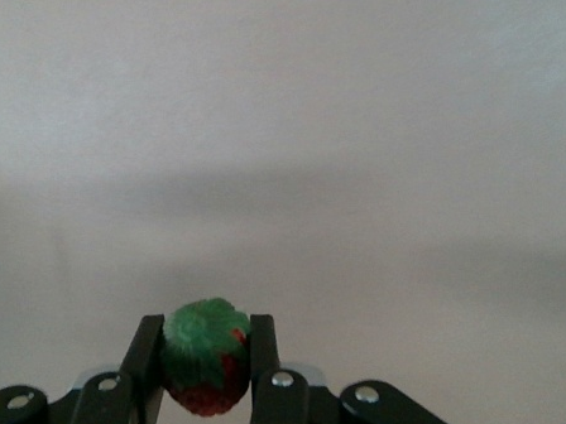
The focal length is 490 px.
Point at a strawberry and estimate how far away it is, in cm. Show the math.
Location: (204, 355)
Opposite edges: (205, 300), (205, 415)
Size in the image = 415 - 300 = 115 px
Real size ≈ 3.1 cm
Depth = focal length × real size / size in the image = 490 × 3.1 / 115 = 13.2 cm
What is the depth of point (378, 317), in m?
0.295
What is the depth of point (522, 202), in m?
0.263
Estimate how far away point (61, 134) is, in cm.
36.1
